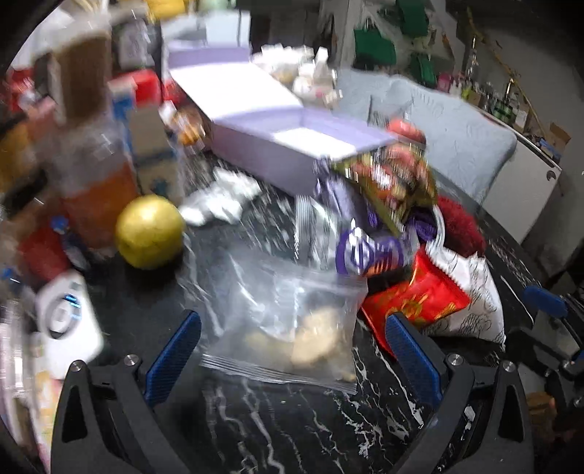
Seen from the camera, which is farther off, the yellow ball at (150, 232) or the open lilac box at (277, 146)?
The open lilac box
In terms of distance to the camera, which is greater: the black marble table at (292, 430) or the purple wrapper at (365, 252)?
The purple wrapper
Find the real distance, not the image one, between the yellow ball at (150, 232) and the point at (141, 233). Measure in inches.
0.3 in
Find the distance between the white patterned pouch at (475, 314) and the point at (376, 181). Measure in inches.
5.2 in
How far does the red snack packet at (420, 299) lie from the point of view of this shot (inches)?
4.6 in
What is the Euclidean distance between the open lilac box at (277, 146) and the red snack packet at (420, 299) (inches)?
8.1 in
